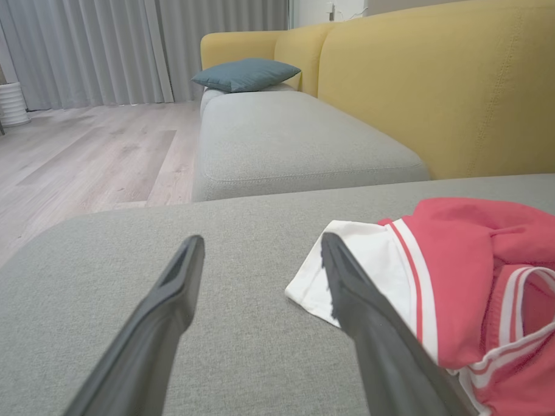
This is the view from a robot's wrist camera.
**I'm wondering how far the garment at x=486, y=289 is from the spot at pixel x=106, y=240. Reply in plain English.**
They're about 40.5 cm apart.

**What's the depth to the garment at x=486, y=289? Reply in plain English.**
Around 21.2 cm.

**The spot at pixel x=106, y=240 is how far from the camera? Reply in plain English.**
Close to 37.4 cm.

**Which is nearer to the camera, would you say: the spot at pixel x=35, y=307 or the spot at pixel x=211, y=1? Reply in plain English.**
Pretty sure it's the spot at pixel x=35, y=307.

